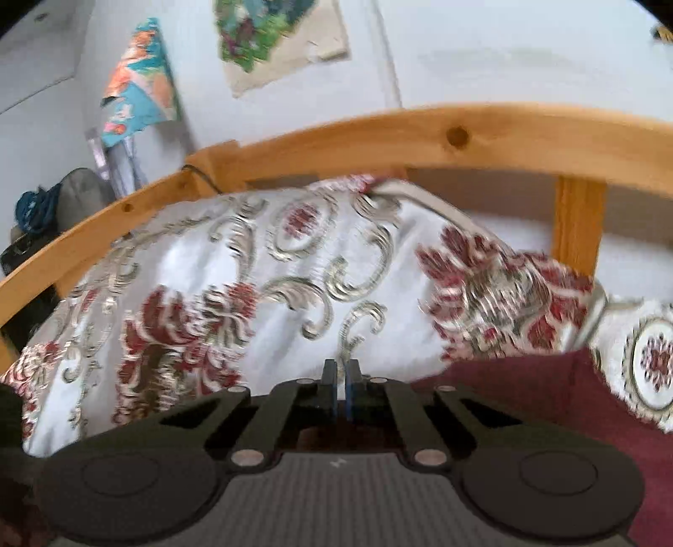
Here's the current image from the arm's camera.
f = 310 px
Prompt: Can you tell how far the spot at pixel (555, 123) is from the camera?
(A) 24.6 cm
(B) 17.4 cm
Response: B

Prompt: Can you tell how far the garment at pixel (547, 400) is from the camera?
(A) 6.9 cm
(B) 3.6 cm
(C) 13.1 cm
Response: C

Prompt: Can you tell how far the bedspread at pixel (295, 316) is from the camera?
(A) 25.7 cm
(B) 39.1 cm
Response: A

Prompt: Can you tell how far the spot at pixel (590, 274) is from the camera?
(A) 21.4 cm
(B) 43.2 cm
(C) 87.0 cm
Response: A

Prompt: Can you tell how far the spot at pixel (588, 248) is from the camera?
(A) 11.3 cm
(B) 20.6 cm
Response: B

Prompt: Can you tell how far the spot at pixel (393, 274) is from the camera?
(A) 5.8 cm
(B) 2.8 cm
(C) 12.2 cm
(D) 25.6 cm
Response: D

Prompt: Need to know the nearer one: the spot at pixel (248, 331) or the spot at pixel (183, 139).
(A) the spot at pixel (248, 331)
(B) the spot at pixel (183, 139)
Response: A

